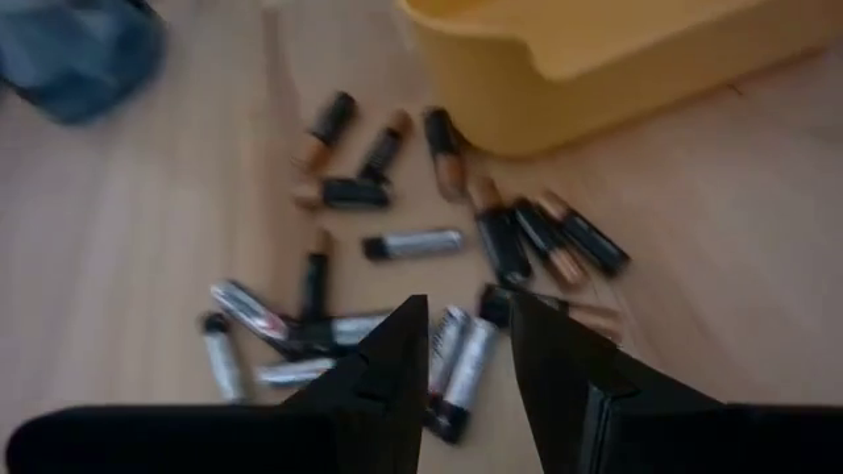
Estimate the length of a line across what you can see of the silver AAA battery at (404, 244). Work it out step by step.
Real span ≈ 4.2 cm
Edges: (364, 249), (462, 239)
Apparent span = √((462 − 364)² + (249 − 239)²) = 99 px
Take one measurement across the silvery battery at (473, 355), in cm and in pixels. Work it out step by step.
Real span ≈ 3.1 cm
Edges: (455, 406), (486, 321)
Apparent span = √((486 − 455)² + (406 − 321)²) = 90 px
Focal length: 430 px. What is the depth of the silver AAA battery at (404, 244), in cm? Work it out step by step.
Depth = focal length × real span ÷ apparent span = 430 × 4.2 ÷ 99 = 18.2 cm
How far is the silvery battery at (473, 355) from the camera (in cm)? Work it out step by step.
Depth = focal length × real span ÷ apparent span = 430 × 3.1 ÷ 90 = 14.8 cm
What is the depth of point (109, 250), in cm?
23.3
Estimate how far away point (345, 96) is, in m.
0.23
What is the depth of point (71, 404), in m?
0.20
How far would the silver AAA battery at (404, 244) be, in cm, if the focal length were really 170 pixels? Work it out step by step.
Depth = focal length × real span ÷ apparent span = 170 × 4.2 ÷ 99 = 7.2 cm
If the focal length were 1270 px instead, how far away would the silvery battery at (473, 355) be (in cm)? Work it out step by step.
Depth = focal length × real span ÷ apparent span = 1270 × 3.1 ÷ 90 = 43.7 cm
